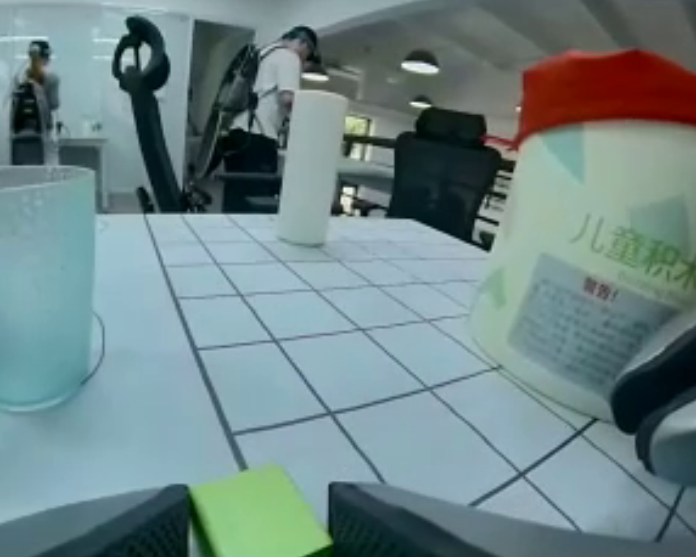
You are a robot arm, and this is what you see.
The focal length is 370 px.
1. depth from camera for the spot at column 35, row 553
4.5cm
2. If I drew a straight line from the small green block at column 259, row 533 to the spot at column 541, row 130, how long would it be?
26.8cm
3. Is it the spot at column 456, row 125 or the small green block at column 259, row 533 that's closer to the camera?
The small green block at column 259, row 533
